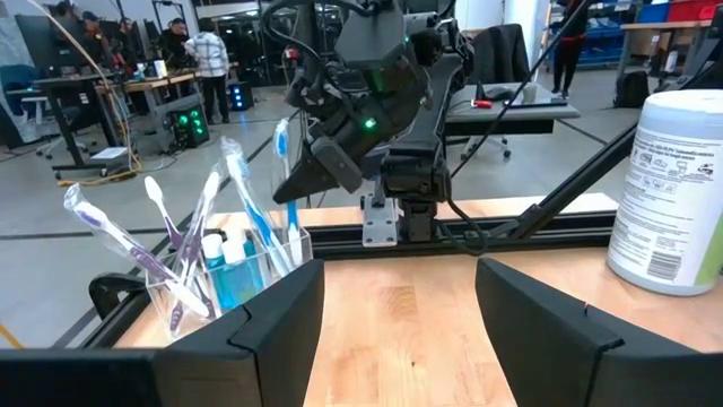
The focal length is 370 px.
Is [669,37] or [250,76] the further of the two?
[250,76]

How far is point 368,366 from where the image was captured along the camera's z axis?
358 millimetres

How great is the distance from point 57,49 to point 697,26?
6255 millimetres

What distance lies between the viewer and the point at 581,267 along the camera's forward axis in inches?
18.52

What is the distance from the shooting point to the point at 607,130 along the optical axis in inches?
144.11

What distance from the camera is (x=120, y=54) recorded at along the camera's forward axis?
4.07m

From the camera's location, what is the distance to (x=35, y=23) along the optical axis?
3482mm

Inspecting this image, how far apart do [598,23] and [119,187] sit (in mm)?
6278

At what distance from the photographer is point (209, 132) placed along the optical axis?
488.4 cm

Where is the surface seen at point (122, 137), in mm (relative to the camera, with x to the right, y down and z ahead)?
(-2718, -784, 4072)

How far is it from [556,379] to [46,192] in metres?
4.47

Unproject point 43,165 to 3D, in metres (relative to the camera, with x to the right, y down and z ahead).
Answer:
(-3.736, -0.484, 4.209)

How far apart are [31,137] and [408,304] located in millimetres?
6090

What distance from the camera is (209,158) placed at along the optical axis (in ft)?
13.12

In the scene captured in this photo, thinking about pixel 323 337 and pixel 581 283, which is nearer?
pixel 323 337

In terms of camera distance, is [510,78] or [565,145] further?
[565,145]

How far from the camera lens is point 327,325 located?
0.41 metres

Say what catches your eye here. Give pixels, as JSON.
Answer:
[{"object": "small clear cup", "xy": [243, 277]}]
